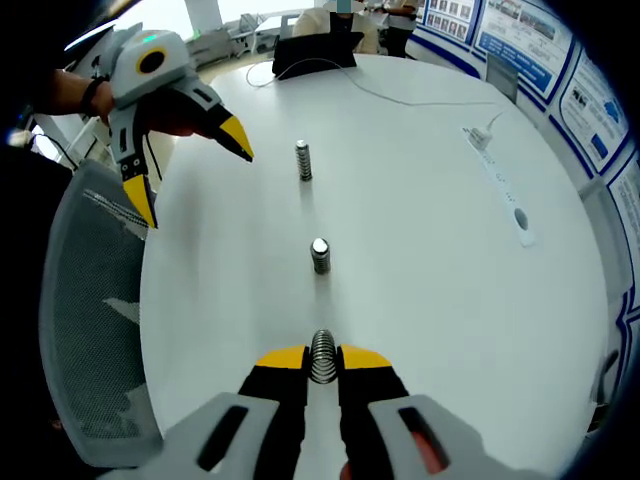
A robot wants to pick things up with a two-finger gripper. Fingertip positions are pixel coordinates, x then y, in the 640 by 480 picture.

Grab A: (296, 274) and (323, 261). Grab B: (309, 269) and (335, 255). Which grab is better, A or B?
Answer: B

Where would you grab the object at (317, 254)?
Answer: [[300, 261], [341, 257]]

